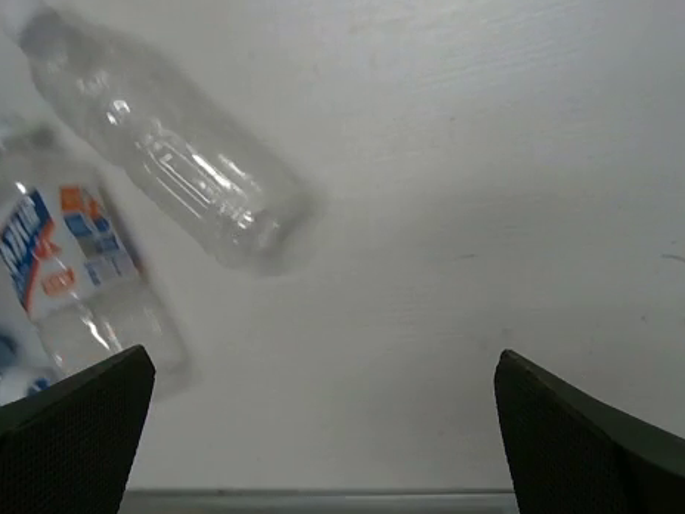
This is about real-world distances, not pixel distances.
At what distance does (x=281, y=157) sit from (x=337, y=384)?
0.153 m

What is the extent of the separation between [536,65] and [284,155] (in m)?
0.154

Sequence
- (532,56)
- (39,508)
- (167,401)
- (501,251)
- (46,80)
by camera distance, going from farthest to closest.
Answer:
(167,401) > (46,80) > (501,251) > (532,56) > (39,508)

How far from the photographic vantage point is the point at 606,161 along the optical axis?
31.7cm

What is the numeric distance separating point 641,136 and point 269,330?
0.250m

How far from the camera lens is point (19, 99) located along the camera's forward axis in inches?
15.80

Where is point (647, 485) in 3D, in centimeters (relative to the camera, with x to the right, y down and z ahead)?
(3.9, 2.9, 7.1)

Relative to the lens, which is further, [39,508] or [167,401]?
[167,401]

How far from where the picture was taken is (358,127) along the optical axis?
13.68 inches

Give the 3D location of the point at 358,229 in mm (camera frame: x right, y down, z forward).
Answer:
(10, -16, 359)

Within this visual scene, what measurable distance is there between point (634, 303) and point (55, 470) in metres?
0.315

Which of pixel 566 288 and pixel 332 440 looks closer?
pixel 566 288

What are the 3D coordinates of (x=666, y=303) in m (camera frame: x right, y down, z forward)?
(0.183, 0.026, 0.322)

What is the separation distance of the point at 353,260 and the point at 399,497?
6.63 inches

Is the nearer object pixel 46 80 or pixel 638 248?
pixel 638 248

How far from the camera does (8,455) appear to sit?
0.284 feet

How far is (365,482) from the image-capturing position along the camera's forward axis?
39.4cm

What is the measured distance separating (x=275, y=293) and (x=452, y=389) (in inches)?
5.14

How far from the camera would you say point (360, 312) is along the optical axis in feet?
1.213

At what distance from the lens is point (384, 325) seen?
36.7 centimetres

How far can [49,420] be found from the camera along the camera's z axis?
0.098 metres

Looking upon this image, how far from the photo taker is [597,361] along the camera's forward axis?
338 mm

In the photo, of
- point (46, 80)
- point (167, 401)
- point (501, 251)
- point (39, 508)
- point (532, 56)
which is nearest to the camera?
point (39, 508)
